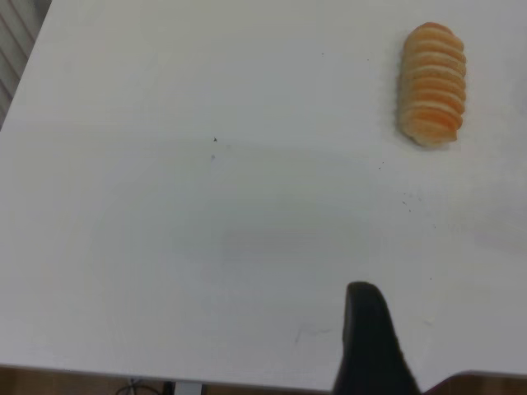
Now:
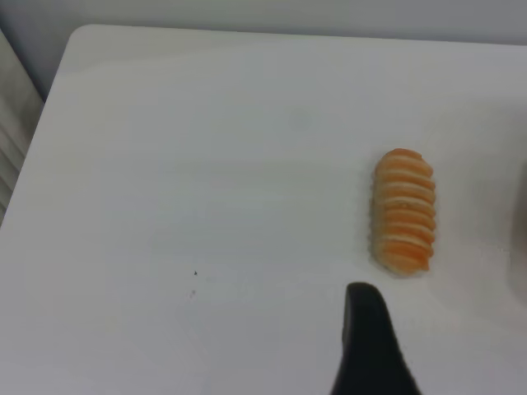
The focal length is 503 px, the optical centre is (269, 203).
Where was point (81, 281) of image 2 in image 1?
[97, 145]
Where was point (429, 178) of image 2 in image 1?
[461, 52]
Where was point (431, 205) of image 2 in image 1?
[462, 76]
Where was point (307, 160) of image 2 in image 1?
[331, 38]
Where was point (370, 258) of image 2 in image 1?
[396, 131]
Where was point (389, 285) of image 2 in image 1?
[414, 157]
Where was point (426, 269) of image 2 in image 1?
[455, 140]
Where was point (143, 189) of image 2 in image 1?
[160, 61]
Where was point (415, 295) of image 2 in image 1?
[441, 166]
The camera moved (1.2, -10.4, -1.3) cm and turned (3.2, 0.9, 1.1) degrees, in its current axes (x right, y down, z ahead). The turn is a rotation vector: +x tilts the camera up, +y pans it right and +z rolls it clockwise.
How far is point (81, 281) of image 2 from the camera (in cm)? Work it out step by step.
Same point in image 1: (97, 145)
Lens distortion: small
With the camera's turn undone = (97, 145) rotated by (-3.2, -0.9, -1.1) degrees = (88, 176)
Shift in y = 176 - 281 = -105 px
Pixels from centre = 176 - 203 = -27 px
Depth = (focal length * move down - pixels from centre * move ahead) / shift = (503 * (-10.4) - (-27) * (-1.3)) / (-105) = (-5231.2 - 35.1) / (-105) = -5266.3 / (-105) = 50.2 cm
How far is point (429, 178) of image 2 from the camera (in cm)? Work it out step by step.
Same point in image 1: (461, 52)
Lens distortion: small
With the camera's turn undone = (461, 52) rotated by (-3.2, -0.9, -1.1) degrees = (447, 79)
Shift in y = 79 - 178 = -99 px
Pixels from centre = 79 - 203 = -124 px
Depth = (focal length * move down - pixels from centre * move ahead) / shift = (503 * (-10.4) - (-124) * (-1.3)) / (-99) = (-5231.2 - 161.2) / (-99) = -5392.4 / (-99) = 54.5 cm
